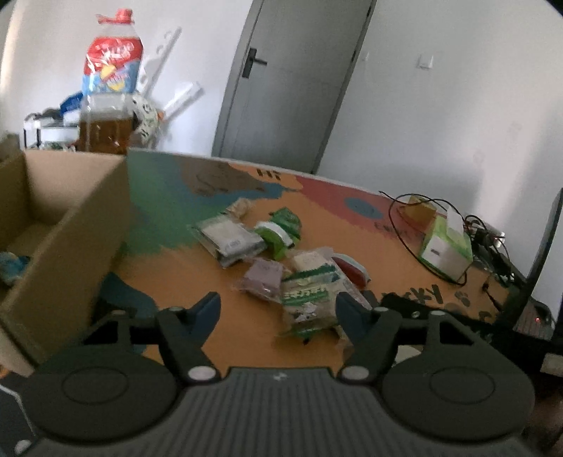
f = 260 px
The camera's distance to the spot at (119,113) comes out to 355 millimetres.
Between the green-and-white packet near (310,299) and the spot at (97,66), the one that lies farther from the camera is the spot at (97,66).
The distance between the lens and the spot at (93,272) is 163 millimetres.
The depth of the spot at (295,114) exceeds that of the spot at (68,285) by 1682 millimetres.
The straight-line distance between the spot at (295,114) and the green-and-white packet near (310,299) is 1845 millimetres.
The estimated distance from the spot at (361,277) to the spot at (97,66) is 515 millimetres.
